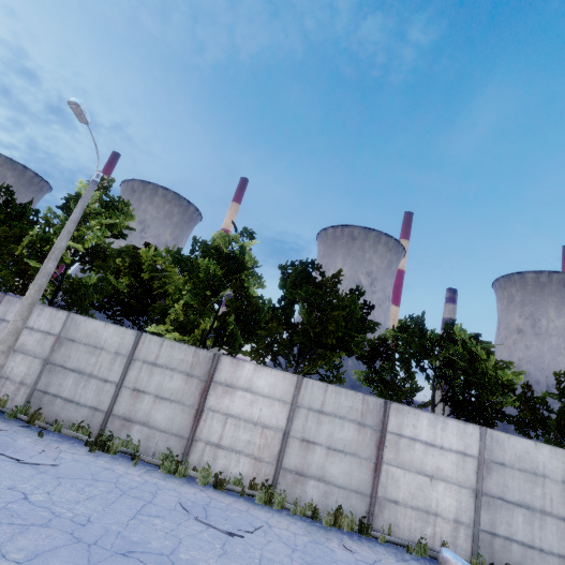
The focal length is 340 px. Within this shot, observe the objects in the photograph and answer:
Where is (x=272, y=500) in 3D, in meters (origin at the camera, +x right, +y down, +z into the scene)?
(-0.27, 6.50, 10.76)

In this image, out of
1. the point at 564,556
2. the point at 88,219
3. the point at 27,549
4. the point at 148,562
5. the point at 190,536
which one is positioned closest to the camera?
the point at 27,549

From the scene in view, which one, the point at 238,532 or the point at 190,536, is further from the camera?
the point at 238,532

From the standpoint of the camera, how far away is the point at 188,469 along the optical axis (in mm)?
10875

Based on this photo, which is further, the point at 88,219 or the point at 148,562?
the point at 88,219

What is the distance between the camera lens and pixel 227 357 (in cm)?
1252

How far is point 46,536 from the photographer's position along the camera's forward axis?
620 cm

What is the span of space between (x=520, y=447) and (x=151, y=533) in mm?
10763

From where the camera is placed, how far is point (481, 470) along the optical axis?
10.8m

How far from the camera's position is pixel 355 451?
11317 millimetres

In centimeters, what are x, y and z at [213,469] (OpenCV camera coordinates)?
(-218, 597, 1153)

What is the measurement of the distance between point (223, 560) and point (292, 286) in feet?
39.0

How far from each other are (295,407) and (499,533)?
270 inches

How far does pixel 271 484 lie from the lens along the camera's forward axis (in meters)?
11.3

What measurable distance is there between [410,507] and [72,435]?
1094 centimetres

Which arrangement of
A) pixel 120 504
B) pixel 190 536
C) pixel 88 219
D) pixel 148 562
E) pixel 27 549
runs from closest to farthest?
1. pixel 27 549
2. pixel 148 562
3. pixel 190 536
4. pixel 120 504
5. pixel 88 219

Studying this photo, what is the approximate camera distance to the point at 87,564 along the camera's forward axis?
228 inches

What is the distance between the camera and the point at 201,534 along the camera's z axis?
7.72 m

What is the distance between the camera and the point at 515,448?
10952mm

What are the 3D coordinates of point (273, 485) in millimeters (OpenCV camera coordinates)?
(-245, 6320, 11200)

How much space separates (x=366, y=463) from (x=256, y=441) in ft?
11.7

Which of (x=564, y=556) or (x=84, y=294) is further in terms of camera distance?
(x=84, y=294)

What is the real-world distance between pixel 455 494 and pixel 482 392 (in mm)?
6399
